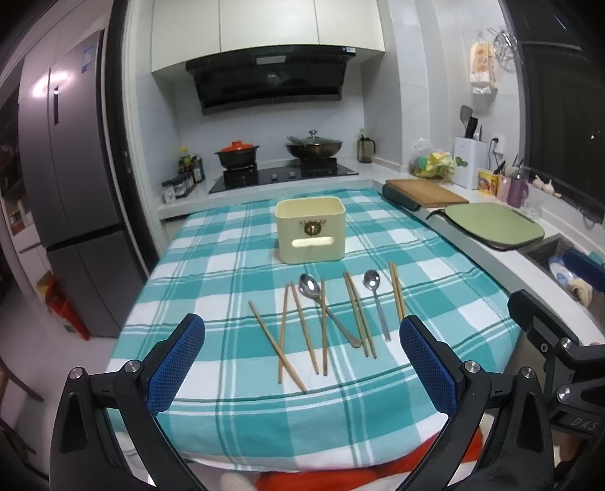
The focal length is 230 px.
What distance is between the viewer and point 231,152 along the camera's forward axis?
3.511 ft

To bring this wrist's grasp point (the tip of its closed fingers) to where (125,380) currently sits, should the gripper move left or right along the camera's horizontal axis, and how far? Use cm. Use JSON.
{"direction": "left", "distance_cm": 5.8}

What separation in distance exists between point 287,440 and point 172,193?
1066mm

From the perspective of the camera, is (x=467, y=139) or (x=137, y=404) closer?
(x=137, y=404)

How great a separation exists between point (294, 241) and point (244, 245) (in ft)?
0.648

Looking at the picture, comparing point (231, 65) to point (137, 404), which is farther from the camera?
point (231, 65)

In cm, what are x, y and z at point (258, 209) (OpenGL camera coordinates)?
(-16.6, 16.2, -91.2)

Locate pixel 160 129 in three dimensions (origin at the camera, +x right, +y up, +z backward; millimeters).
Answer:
(-731, 631, -943)

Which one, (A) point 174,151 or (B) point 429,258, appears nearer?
(B) point 429,258

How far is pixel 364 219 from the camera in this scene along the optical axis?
2.494 ft

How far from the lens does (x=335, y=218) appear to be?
50.6 centimetres

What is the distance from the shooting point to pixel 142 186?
0.796m

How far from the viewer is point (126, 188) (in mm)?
765

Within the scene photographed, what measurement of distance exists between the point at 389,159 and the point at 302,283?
108.1cm

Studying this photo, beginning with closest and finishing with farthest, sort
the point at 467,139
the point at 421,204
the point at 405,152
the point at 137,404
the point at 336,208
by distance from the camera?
the point at 137,404, the point at 336,208, the point at 421,204, the point at 467,139, the point at 405,152

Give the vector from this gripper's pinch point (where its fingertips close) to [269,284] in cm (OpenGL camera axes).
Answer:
(-6.6, -3.9, -37.1)

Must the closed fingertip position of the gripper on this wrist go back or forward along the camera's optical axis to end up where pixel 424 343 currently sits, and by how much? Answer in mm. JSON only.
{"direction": "back", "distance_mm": 50}

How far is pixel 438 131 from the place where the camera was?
94.9 cm

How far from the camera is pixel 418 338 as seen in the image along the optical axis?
8.6 cm

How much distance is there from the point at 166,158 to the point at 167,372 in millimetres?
1298

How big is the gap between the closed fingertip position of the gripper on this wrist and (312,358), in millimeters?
235

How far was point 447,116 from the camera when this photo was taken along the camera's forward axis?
839mm

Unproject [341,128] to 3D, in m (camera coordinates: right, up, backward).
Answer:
(0.277, 0.815, -1.405)

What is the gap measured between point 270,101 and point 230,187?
0.641m

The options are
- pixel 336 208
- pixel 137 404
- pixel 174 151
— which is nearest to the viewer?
pixel 137 404

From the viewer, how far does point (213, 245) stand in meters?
0.681
